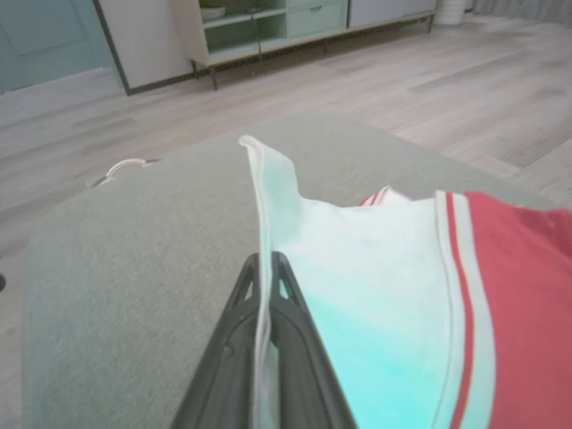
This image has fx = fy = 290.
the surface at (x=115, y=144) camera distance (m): 1.3
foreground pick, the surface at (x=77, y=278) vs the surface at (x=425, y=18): surface at (x=77, y=278)
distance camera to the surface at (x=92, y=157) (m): 1.2
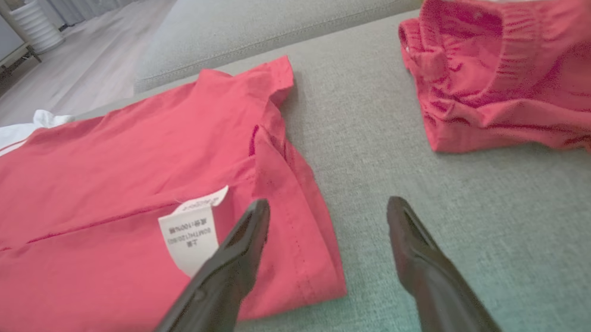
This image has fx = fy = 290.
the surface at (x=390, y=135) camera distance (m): 0.2
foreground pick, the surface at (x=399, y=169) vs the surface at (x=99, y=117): surface at (x=399, y=169)
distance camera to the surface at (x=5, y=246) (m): 0.2
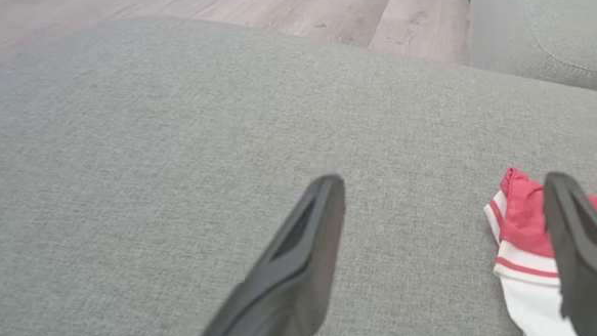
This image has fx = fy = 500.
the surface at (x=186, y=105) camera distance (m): 0.4
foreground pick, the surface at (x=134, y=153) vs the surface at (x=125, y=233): surface at (x=125, y=233)
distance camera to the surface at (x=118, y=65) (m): 0.4
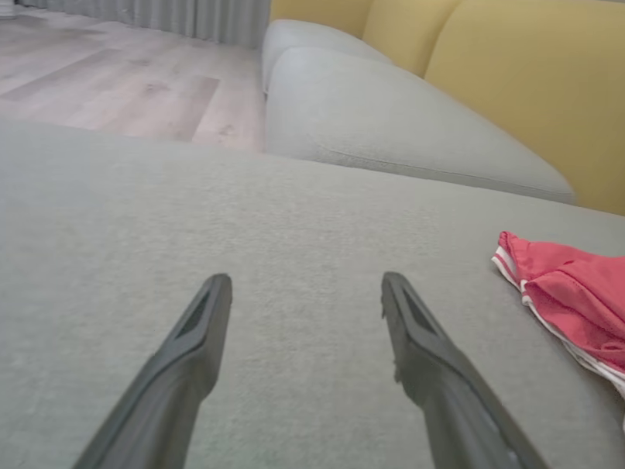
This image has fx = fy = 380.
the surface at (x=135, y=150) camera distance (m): 0.4
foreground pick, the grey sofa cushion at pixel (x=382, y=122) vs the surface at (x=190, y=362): surface at (x=190, y=362)
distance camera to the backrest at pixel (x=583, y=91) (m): 0.8
